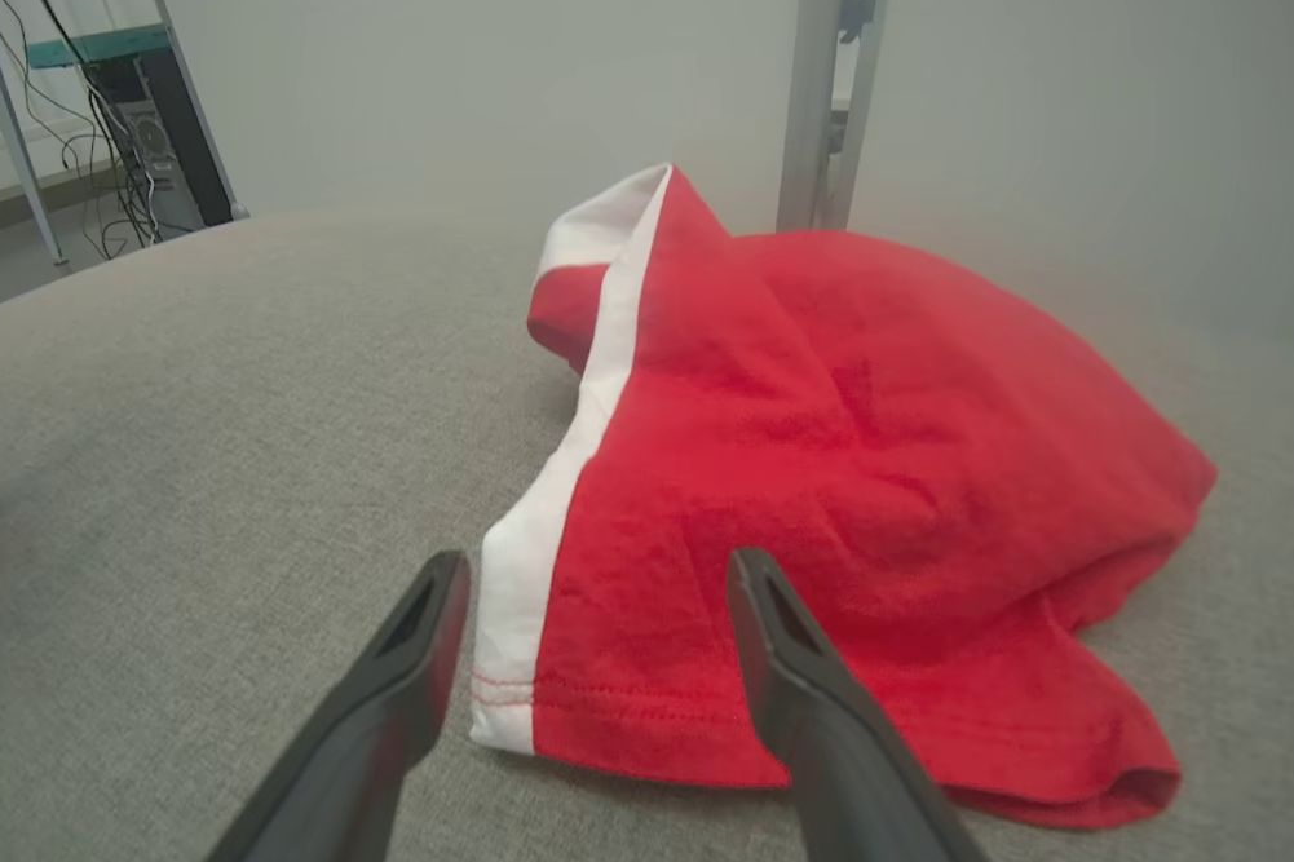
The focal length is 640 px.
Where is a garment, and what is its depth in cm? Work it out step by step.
Pixel: (844, 416)
Edges: (549, 459), (1185, 535)
Apparent span = √((1185 - 549)² + (535 - 459)²) = 641 px
Physical span ≈ 15.5 cm
Distance = focal length × physical span / apparent span = 640 × 15.5 / 641 = 15.5 cm
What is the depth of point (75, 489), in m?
0.240
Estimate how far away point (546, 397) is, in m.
0.253
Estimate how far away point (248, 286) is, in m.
0.395
